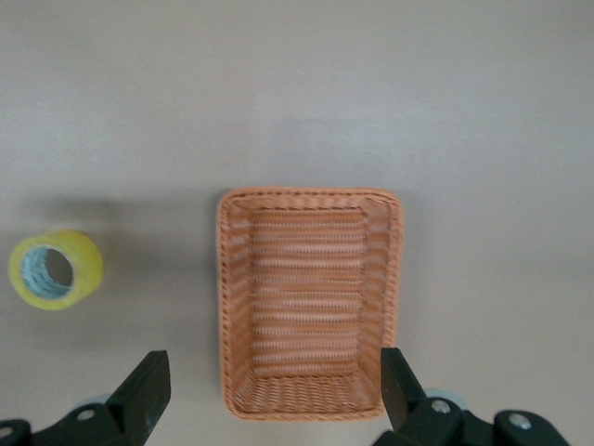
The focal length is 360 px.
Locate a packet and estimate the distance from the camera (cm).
not visible
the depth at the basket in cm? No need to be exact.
roughly 51cm
